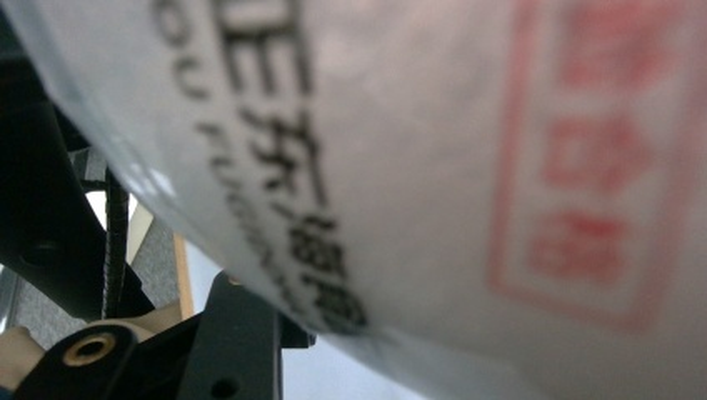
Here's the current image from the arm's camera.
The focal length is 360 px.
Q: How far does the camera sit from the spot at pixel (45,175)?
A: 22.1 cm
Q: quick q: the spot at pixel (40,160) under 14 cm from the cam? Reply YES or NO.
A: NO
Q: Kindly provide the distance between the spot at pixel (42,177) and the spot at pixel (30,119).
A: 4.1 cm
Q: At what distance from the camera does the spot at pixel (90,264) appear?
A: 26.7 cm
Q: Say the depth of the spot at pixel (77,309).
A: 28.1 cm
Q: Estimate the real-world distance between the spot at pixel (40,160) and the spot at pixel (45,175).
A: 1.2 cm
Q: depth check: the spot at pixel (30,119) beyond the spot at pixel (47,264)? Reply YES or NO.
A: NO
